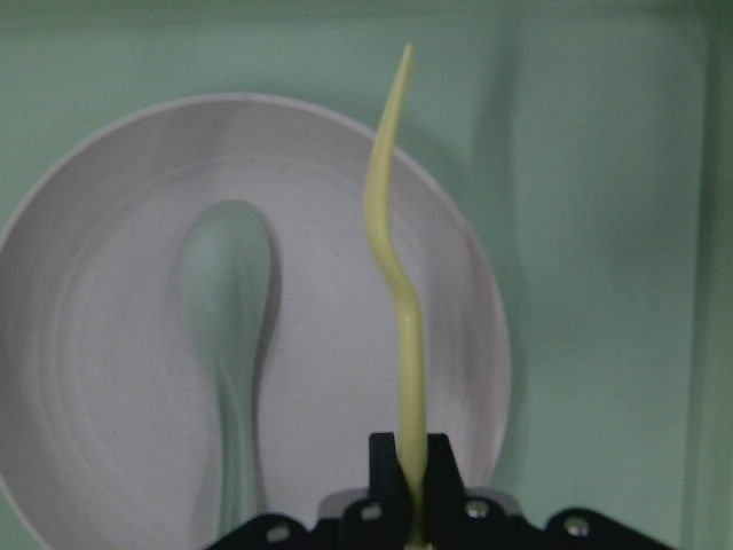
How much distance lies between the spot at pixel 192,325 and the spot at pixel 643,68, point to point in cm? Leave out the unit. 19.7
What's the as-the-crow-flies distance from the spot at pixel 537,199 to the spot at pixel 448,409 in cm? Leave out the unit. 8.9
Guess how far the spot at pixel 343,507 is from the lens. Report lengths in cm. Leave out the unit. 12.4
